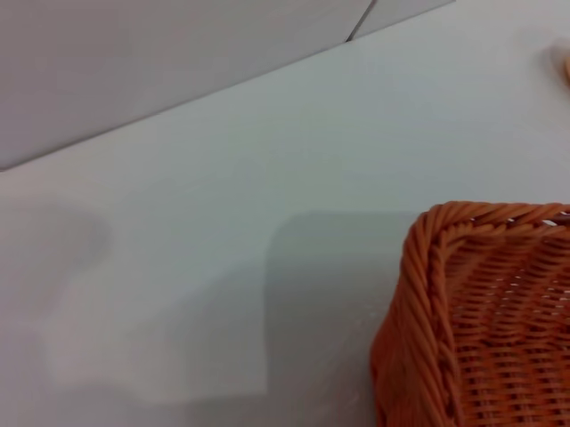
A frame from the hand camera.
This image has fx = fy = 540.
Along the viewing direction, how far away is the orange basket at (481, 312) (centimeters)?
It's about 28.7 centimeters away.
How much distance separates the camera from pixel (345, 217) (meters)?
Roughly 0.306 meters.
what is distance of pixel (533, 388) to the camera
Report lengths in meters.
About 0.293 meters from the camera.
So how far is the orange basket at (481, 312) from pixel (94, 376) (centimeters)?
Roughly 19.3 centimeters in a straight line.
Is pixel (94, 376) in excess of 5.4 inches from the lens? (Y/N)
Y
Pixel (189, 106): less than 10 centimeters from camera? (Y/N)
N
